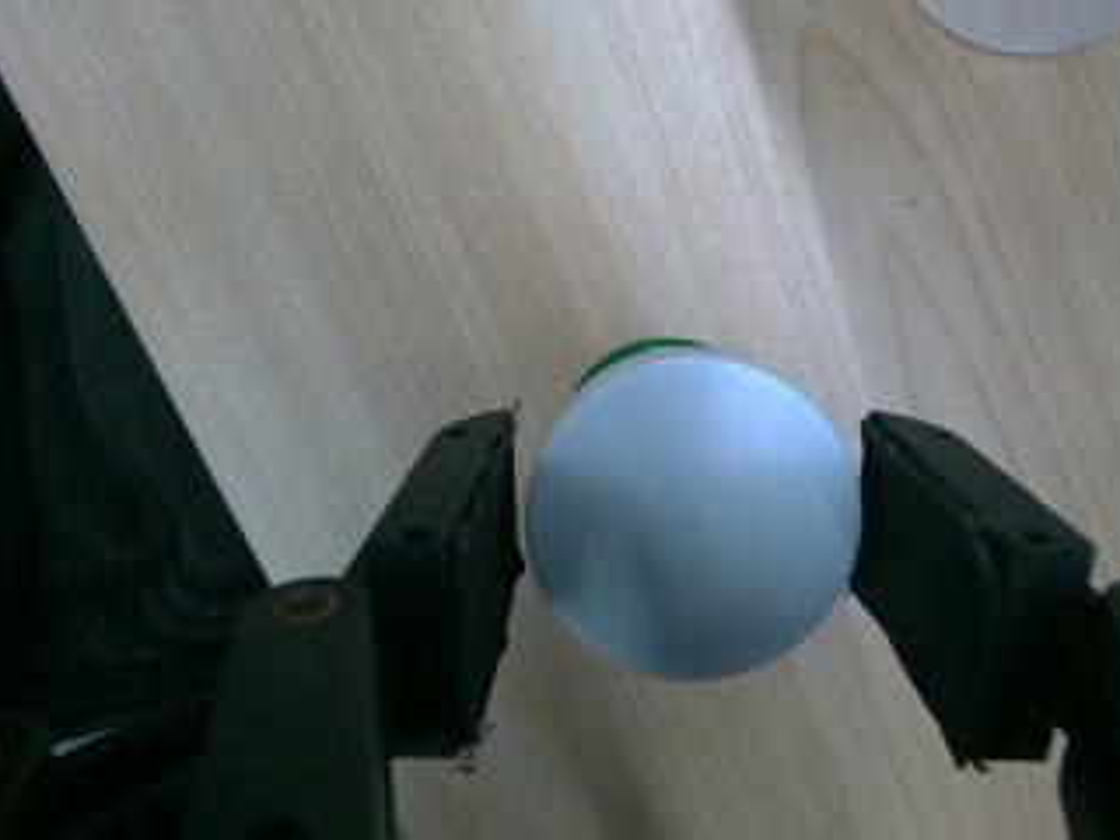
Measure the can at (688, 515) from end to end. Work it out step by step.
Actual span ≈ 3.7 cm
Endpoints: (551, 437), (837, 600)
Apparent span = √((837 − 551)² + (600 − 437)²) = 329 px
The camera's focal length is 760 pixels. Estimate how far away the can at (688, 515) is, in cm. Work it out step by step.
Distance = focal length × actual span ÷ apparent span = 760 × 3.7 ÷ 329 = 8.5 cm
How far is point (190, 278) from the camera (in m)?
0.139
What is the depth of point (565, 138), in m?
0.135
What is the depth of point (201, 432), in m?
0.143
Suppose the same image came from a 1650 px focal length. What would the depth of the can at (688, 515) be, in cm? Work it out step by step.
Distance = focal length × actual span ÷ apparent span = 1650 × 3.7 ÷ 329 = 18.6 cm
